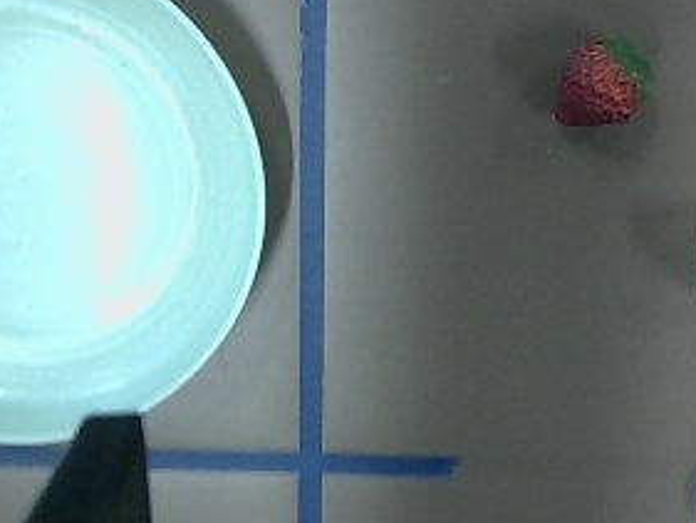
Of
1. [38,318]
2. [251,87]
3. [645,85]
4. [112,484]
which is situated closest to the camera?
[112,484]

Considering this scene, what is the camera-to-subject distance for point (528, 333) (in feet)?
1.561

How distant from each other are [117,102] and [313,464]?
0.173 metres

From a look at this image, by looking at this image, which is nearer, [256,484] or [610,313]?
[610,313]

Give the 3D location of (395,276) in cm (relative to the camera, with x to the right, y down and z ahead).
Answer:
(1.9, 0.6, 47.0)

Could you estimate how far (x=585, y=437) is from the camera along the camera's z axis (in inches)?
19.28

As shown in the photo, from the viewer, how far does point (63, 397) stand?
0.483m

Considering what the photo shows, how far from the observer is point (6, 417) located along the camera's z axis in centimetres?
48.6

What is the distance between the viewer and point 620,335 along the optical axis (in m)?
0.474

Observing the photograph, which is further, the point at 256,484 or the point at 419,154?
the point at 256,484

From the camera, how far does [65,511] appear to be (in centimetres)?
12.1

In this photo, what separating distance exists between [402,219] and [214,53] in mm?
101

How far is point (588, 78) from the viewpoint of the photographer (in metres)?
0.414

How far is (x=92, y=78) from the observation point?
44.6cm

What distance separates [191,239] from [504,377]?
0.459 ft

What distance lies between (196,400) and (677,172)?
0.714ft

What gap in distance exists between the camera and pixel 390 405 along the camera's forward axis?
489 millimetres

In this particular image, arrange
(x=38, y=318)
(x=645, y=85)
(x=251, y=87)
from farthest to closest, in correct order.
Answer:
1. (x=38, y=318)
2. (x=251, y=87)
3. (x=645, y=85)

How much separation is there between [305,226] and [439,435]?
0.106 metres

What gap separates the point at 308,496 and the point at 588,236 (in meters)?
0.164

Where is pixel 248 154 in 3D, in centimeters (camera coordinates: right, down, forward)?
(-3.8, -4.1, 44.4)

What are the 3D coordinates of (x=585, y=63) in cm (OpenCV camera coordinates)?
(8.7, -7.2, 41.6)

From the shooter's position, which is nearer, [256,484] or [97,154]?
[97,154]
